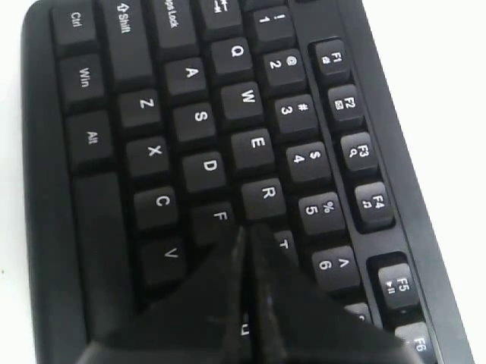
Input: The long space bar, left of the hand or right of it?
(a) right (b) left
Output: (b)
Input: Estimate the camera's range to the keyboard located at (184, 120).
(a) 7cm (b) 20cm (c) 14cm (d) 10cm
Output: (c)
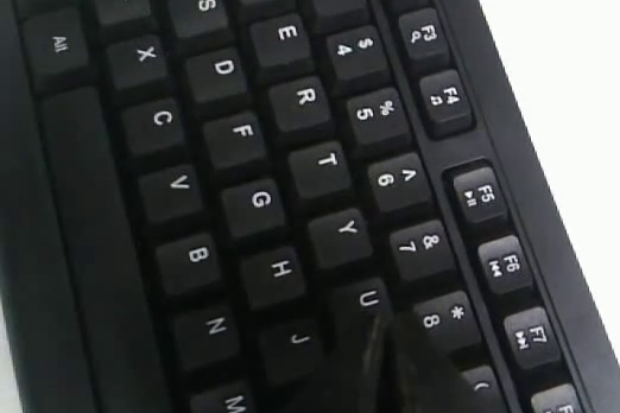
Input: The keyboard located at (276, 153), left of the hand or right of it?
(a) left (b) right
Output: (a)
Input: Estimate the camera's range to the keyboard.
(a) 16cm (b) 11cm
Output: (a)
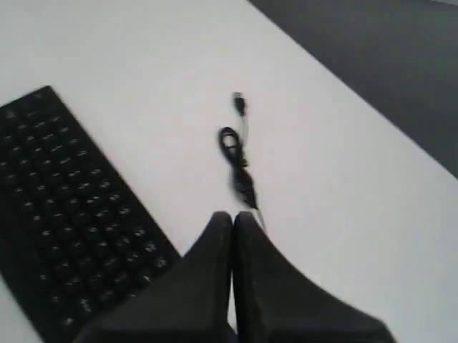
Input: The keyboard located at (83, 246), left of the hand or right of it?
(a) right (b) left
Output: (b)
Input: Estimate the camera's range to the keyboard.
(a) 23cm (b) 35cm (c) 52cm
Output: (b)
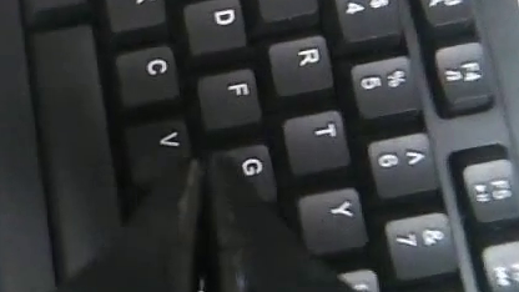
Input: The long space bar, left of the hand or right of it?
(a) left (b) right
Output: (a)
Input: Estimate the camera's range to the long space bar.
(a) 15cm (b) 32cm (c) 7cm
Output: (a)
